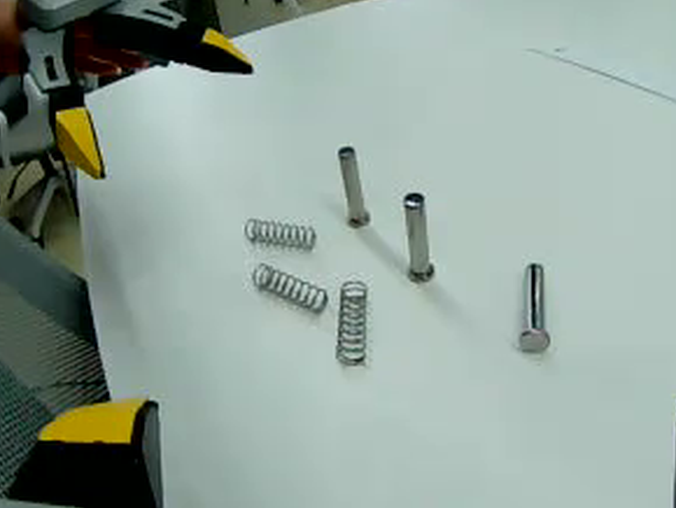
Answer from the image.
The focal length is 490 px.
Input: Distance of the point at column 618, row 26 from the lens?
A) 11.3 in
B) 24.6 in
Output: B
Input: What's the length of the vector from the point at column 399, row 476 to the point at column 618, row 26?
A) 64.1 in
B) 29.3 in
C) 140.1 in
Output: B
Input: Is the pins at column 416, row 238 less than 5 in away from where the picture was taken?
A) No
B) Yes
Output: A
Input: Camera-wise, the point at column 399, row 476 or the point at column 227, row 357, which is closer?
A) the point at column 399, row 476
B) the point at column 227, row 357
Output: A
